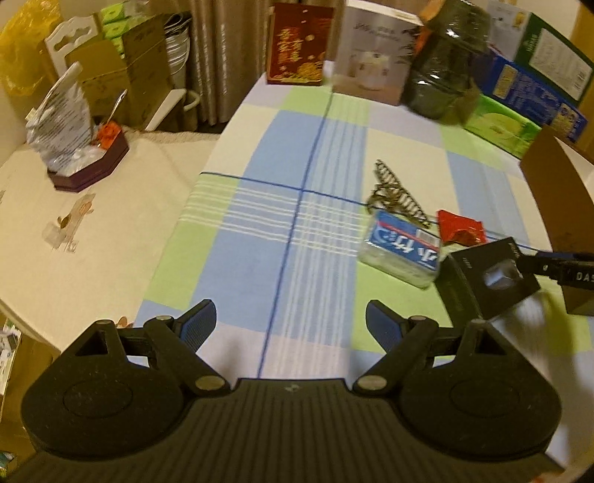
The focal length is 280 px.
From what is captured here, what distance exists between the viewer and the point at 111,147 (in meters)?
0.687

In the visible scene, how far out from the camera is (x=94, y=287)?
50.4 cm

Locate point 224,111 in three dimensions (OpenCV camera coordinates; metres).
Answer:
(-0.408, -0.755, 1.526)

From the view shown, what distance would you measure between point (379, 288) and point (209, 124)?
5.245 feet

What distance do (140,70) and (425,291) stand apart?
110.1 centimetres

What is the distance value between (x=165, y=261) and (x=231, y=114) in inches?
60.18

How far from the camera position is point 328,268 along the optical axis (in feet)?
0.892

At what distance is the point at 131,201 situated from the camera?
648 mm

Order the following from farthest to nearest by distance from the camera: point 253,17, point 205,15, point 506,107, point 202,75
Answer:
point 202,75 > point 253,17 > point 205,15 > point 506,107

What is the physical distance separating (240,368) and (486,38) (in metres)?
0.594

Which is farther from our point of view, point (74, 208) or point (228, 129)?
point (74, 208)

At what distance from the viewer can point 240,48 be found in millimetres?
1264

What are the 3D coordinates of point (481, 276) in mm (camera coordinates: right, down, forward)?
(188, 40, 225)

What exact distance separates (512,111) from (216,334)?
2.082ft

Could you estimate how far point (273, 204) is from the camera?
0.312m

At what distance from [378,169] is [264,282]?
21.8cm

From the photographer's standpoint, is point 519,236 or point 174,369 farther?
point 519,236

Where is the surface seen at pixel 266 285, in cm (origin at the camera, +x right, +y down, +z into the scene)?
(-2.3, 4.6, 25.6)

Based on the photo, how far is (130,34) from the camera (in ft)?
2.061

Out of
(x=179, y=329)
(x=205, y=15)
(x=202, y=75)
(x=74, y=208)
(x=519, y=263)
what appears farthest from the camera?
(x=202, y=75)

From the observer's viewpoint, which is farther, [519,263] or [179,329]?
[519,263]

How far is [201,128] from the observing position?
1.532 meters

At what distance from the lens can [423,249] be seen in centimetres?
25.8
